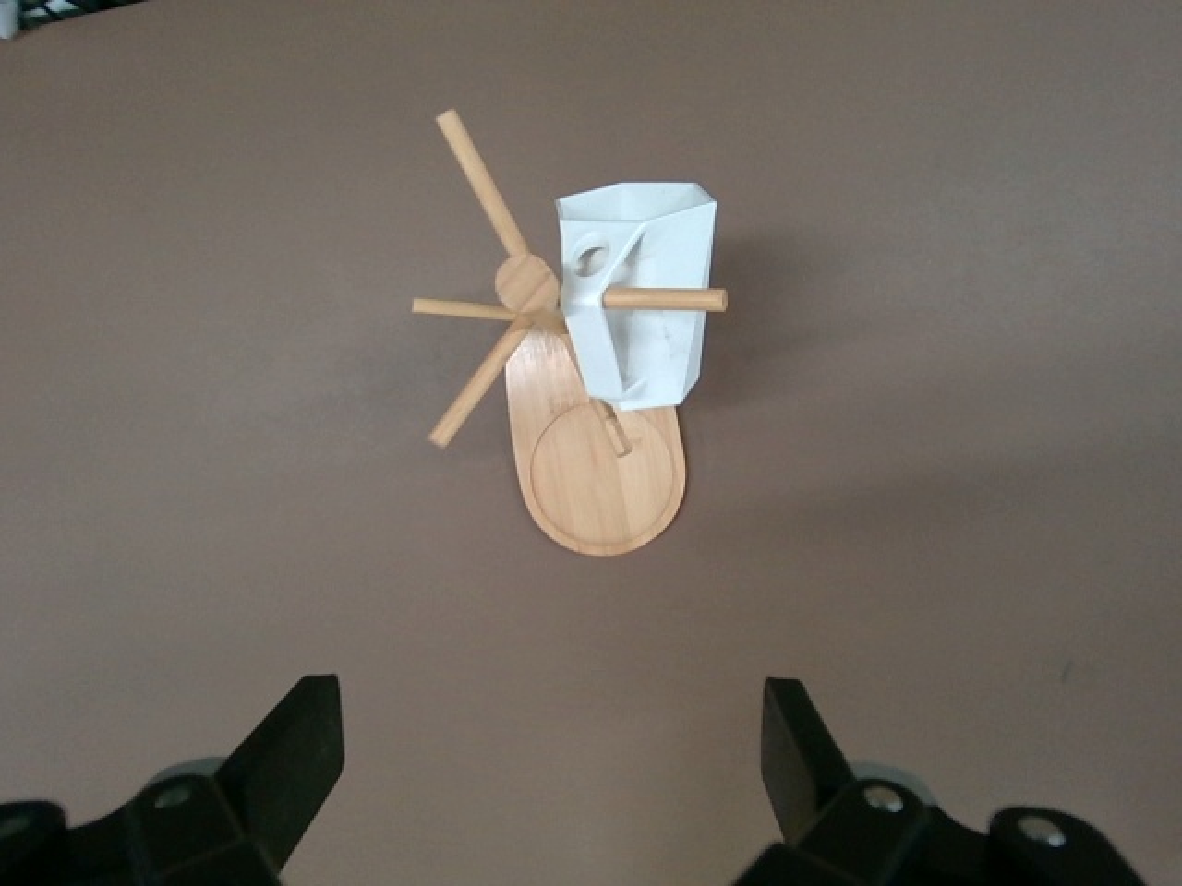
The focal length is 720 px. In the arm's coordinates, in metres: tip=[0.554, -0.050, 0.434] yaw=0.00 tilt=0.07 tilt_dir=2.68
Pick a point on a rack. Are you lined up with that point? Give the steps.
Rack: pixel (604, 486)
Where the gripper would land: (616, 495)
Gap right in the picture ≈ -0.009 m
Gap up in the picture ≈ 0.007 m
Picture right, in the arm's axes = (cos(yaw), sin(yaw)) = (cos(0.00), sin(0.00)) = (1.000, 0.000)
Picture up, in the arm's axes = (-sin(yaw), cos(yaw)) = (0.000, 1.000)
Move = gap right * picture right + gap up * picture up = -0.009 * (1.000, 0.000) + 0.007 * (0.000, 1.000) = (-0.009, 0.007) m
Target = tip + move = (0.554, -0.050) + (-0.009, 0.007) = (0.545, -0.043) m
Distance to move = sqrt((-0.009)^2 + 0.007^2) = 0.011 m
Lined up (within 0.02 m)? 0.011 < 0.02, so yes
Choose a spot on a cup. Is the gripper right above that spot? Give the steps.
Cup: pixel (662, 240)
Where the gripper would land: (616, 495)
Gap right in the picture ≈ 0.032 m
Gap up in the picture ≈ 0.145 m
Picture right, in the arm's axes = (cos(yaw), sin(yaw)) = (cos(0.00), sin(0.00)) = (1.000, 0.000)
Picture up, in the arm's axes = (-sin(yaw), cos(yaw)) = (0.000, 1.000)
Move = gap right * picture right + gap up * picture up = 0.032 * (1.000, 0.000) + 0.145 * (0.000, 1.000) = (0.032, 0.145) m
Target = tip + move = (0.554, -0.050) + (0.032, 0.145) = (0.586, 0.095) m
Distance to move = sqrt(0.032^2 + 0.145^2) = 0.148 m
Lined up (within 0.02 m)? 0.148 >= 0.02, so no
